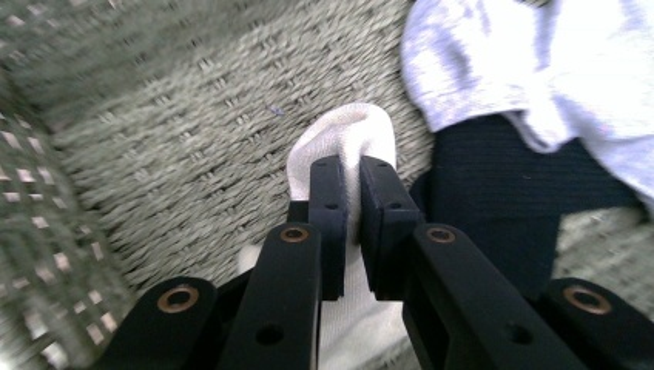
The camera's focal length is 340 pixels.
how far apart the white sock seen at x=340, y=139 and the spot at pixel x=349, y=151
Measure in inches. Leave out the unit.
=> 0.2
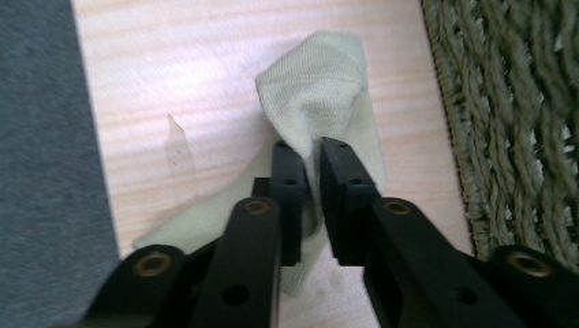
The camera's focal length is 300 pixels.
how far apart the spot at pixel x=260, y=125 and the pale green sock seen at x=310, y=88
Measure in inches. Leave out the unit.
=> 1.4
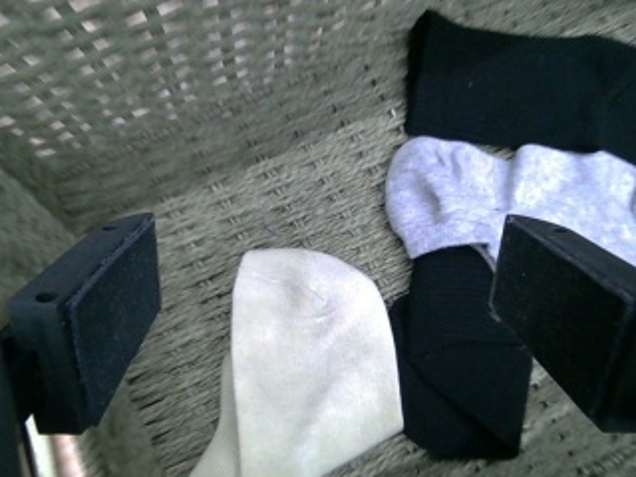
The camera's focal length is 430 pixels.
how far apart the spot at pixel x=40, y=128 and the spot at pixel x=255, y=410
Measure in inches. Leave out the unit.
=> 6.0
